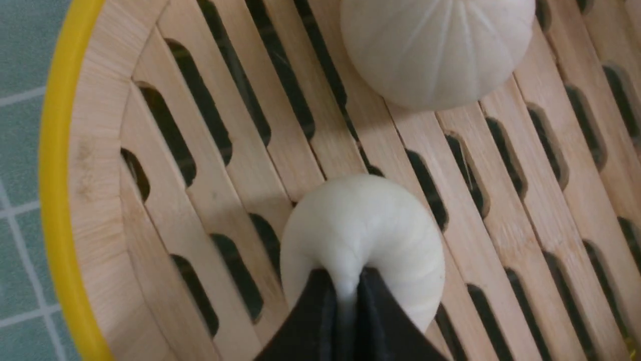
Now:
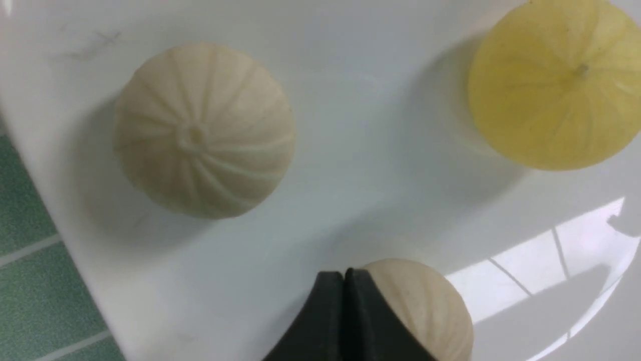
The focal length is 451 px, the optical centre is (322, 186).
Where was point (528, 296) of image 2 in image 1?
out of view
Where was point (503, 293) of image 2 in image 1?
out of view
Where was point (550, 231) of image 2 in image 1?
out of view
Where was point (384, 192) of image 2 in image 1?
out of view
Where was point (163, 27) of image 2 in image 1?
out of view
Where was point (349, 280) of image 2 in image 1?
on the gripper
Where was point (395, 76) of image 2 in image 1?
out of view
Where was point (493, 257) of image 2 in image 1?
out of view
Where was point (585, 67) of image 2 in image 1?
out of view
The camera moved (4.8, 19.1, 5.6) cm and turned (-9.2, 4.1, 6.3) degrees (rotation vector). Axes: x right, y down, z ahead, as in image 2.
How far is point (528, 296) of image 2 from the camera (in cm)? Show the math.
In image 1: out of view, so can't triangulate
Depth by eye ≈ 18.3 cm
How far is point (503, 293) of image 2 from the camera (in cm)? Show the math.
In image 1: out of view, so can't triangulate
Depth by eye ≈ 18.1 cm
